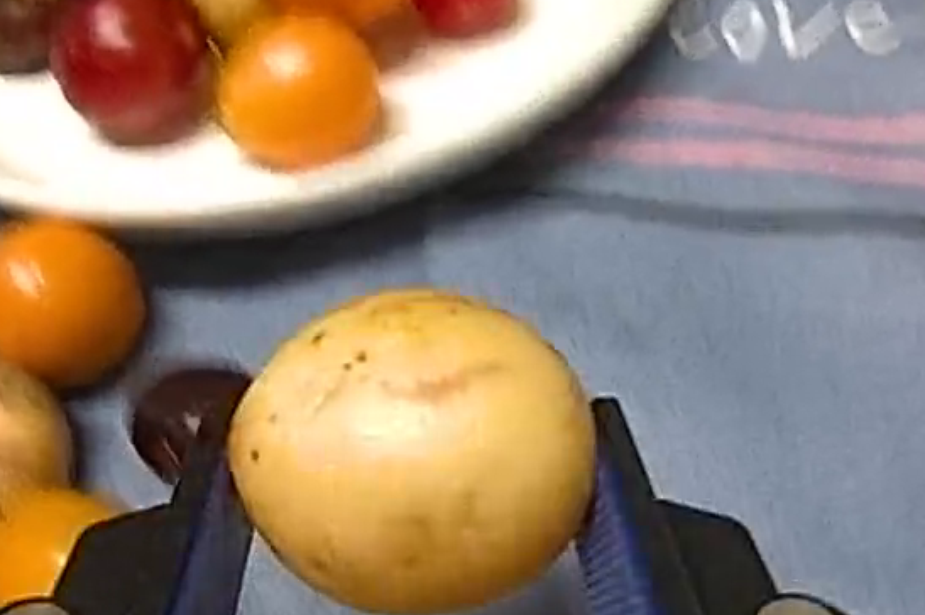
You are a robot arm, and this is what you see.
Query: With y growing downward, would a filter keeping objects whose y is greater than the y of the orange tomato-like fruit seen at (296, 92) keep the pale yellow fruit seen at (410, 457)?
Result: Yes.
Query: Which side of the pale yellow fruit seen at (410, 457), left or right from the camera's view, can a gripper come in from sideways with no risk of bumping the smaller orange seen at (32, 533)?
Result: Right.
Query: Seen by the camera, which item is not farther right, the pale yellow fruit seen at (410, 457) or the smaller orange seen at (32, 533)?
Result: The smaller orange.
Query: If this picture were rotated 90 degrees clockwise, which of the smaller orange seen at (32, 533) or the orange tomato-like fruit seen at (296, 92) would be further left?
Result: The smaller orange.
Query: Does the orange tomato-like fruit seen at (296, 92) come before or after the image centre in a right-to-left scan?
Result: After.
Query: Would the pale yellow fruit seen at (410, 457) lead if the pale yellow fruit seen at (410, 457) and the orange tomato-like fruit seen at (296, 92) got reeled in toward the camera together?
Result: Yes.
